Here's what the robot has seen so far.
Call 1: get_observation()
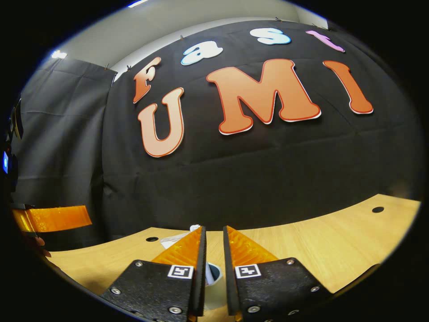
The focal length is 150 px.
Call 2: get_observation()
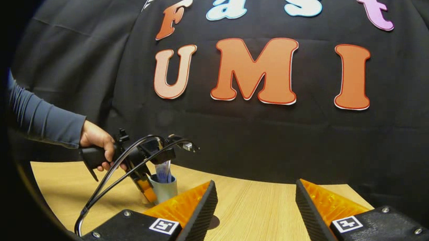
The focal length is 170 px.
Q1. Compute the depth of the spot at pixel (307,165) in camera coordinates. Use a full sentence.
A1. The picture puts the spot at pixel (307,165) at a depth of 53.3 centimetres.

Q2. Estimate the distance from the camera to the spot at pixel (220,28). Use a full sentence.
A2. Judging by eye, the spot at pixel (220,28) is 65.1 centimetres from the camera.

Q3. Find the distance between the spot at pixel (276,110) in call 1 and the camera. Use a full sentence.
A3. The z-distance from the camera to the spot at pixel (276,110) in call 1 is 38.3 centimetres.

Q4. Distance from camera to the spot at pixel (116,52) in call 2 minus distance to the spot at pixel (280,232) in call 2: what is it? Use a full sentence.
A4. The depth of the spot at pixel (116,52) in call 2 exceeds that of the spot at pixel (280,232) in call 2 by 60.2 centimetres.

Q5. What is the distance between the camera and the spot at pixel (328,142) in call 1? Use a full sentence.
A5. Looking through the camera, the spot at pixel (328,142) in call 1 is about 32.7 centimetres away.

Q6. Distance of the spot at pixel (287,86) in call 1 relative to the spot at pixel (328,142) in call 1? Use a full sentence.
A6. The segment joining the spot at pixel (328,142) in call 1 and the spot at pixel (287,86) in call 1 has a length of 23.6 centimetres.

